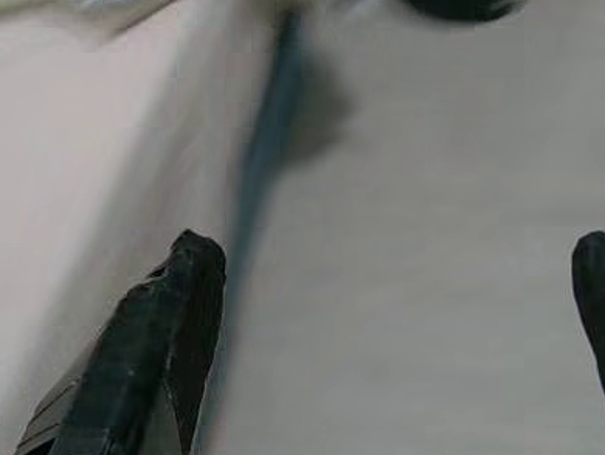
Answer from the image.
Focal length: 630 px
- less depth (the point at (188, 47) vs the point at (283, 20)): point at (188, 47)
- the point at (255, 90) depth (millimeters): 876
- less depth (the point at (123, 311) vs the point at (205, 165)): point at (123, 311)
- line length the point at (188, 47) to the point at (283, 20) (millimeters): 323
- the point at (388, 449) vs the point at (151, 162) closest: point at (151, 162)
